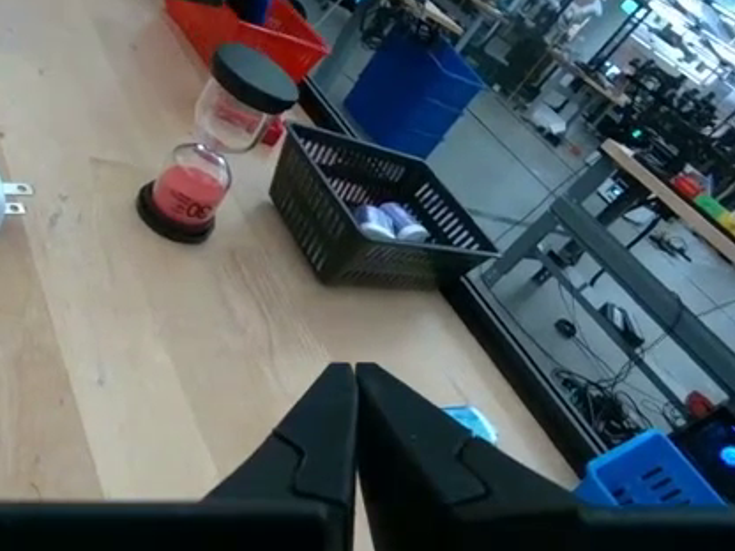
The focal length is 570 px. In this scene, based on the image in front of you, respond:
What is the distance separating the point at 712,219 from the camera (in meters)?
2.08

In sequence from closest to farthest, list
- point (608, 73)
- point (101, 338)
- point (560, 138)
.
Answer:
point (101, 338) < point (608, 73) < point (560, 138)

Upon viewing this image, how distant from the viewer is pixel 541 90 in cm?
443.2

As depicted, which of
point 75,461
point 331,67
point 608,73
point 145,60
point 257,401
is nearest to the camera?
point 75,461

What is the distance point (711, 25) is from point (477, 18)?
1632 mm

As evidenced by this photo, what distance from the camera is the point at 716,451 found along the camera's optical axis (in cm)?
201.5

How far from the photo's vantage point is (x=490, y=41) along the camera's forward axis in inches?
182.25

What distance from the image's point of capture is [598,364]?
265.5cm

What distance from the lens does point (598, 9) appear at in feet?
13.61

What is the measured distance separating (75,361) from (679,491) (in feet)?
1.10

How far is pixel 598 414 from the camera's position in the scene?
2259 millimetres

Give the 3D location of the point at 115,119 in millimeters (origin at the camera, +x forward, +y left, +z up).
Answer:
(350, 161, 100)

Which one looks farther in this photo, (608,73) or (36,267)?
(608,73)

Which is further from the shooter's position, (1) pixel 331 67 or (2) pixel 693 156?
(1) pixel 331 67

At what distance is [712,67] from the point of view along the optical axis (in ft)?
11.96

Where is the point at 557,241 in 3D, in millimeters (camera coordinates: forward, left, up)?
(2751, -855, 156)

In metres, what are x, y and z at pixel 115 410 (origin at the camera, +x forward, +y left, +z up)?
(0.209, 0.097, -0.052)

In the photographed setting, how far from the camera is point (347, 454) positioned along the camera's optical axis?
6.9 cm

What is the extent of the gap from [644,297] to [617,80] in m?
2.40

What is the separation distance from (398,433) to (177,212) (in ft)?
0.82

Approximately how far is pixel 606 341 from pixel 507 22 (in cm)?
278.8

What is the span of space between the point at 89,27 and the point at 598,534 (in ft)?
1.59

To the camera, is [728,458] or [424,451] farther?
[728,458]
